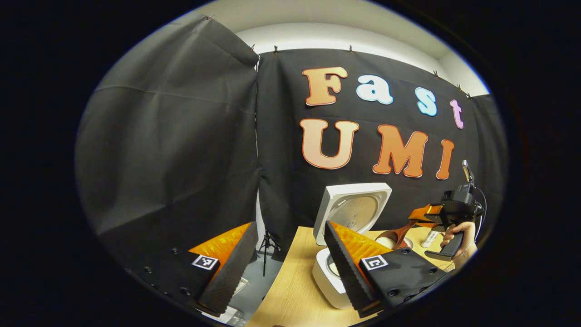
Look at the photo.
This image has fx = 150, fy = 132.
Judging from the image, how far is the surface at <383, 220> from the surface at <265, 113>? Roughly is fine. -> 43 inches
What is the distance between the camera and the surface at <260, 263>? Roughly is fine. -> 40 inches
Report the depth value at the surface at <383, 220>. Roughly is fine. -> 29 inches
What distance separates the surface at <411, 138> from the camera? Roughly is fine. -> 24 inches
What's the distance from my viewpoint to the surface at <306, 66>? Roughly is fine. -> 29 inches
